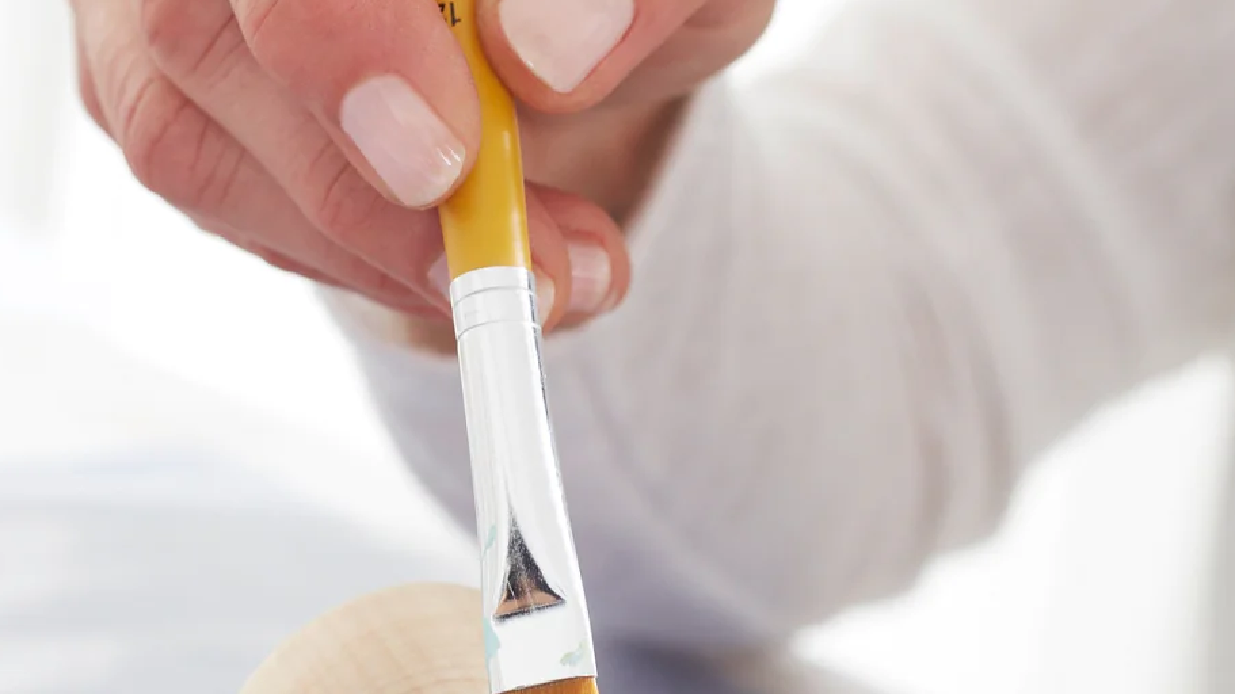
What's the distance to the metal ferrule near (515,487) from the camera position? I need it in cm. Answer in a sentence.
Seen from the camera, the metal ferrule near (515,487) lies at a depth of 38.1 cm.
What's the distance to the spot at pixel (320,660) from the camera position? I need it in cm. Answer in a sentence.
Seen from the camera, the spot at pixel (320,660) lies at a depth of 42.6 cm.
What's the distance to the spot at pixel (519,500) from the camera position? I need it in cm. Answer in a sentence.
Seen from the camera, the spot at pixel (519,500) lies at a depth of 38.1 cm.
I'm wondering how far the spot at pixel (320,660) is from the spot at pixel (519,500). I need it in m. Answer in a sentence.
The straight-line distance between the spot at pixel (519,500) and the spot at pixel (320,660) is 0.053 m.
